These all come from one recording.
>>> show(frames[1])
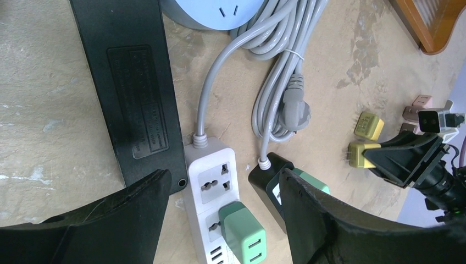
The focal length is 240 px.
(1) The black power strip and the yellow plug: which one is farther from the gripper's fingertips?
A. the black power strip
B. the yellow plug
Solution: B. the yellow plug
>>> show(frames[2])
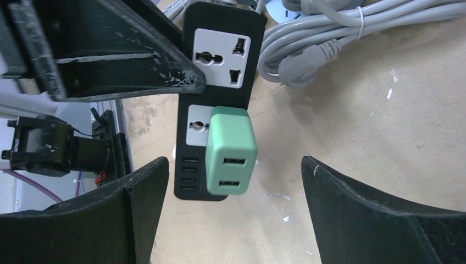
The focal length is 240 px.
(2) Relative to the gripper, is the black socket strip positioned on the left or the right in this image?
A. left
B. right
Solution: A. left
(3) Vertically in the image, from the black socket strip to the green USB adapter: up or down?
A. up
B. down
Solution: B. down
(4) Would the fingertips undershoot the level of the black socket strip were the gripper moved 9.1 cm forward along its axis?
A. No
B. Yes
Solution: A. No
